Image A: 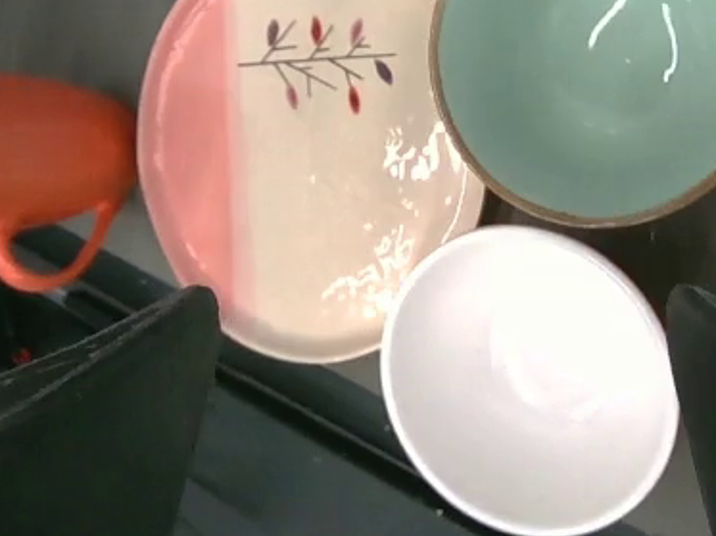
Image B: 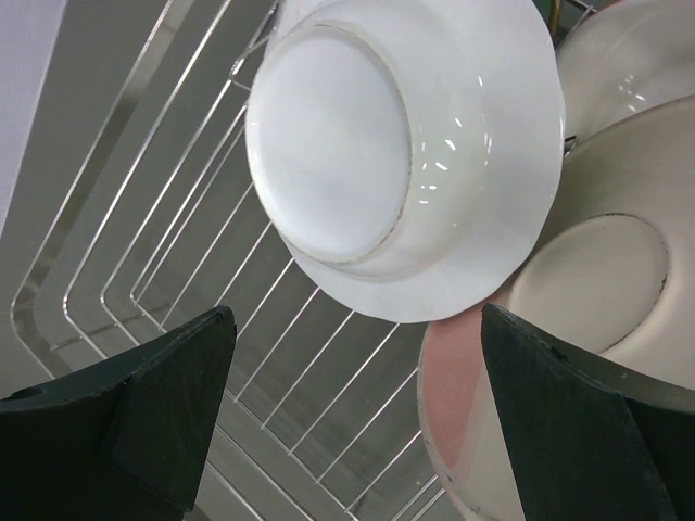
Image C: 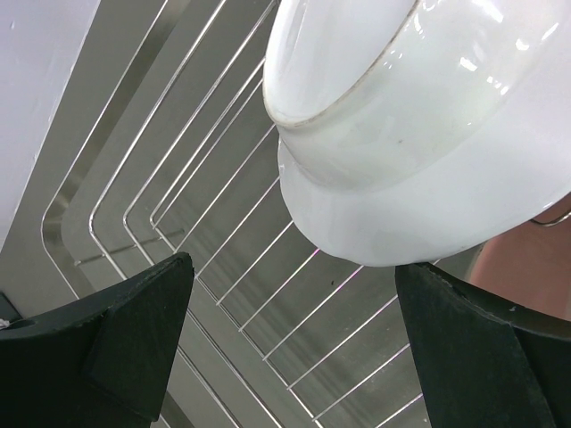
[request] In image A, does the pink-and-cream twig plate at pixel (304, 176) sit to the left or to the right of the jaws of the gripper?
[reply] left
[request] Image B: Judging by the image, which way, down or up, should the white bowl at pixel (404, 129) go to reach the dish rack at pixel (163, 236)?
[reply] down
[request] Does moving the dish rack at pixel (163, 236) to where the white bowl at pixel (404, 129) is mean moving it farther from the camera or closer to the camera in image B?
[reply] closer
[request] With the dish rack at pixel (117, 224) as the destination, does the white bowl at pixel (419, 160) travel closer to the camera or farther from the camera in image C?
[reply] farther
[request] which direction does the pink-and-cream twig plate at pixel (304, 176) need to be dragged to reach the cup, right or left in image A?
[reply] right
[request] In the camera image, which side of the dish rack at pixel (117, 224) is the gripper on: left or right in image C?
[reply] right
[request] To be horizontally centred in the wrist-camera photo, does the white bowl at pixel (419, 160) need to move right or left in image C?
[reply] left
